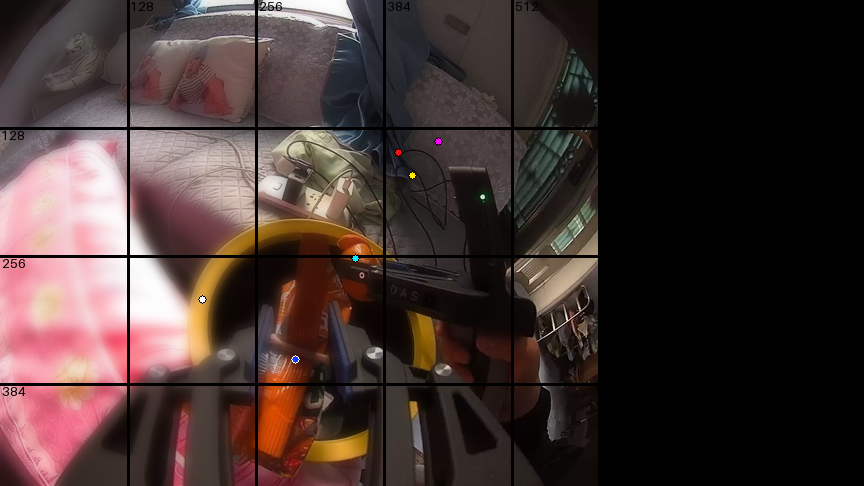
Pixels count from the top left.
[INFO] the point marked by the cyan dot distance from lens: 21.9 cm
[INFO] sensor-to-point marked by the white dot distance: 19.3 cm
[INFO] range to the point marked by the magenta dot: 61.7 cm
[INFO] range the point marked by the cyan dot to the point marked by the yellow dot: 50.0 cm
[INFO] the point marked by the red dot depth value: 56.8 cm
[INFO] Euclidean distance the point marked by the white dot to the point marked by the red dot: 62.4 cm
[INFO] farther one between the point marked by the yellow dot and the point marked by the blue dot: the point marked by the yellow dot
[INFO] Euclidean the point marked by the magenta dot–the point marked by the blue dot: 83.3 cm
